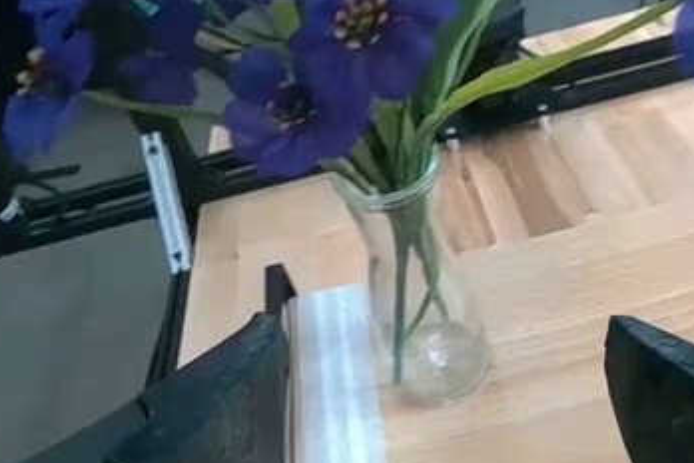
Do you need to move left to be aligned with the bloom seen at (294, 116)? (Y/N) Y
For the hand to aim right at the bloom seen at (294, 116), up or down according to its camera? up
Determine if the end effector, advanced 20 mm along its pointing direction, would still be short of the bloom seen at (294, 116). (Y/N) Y
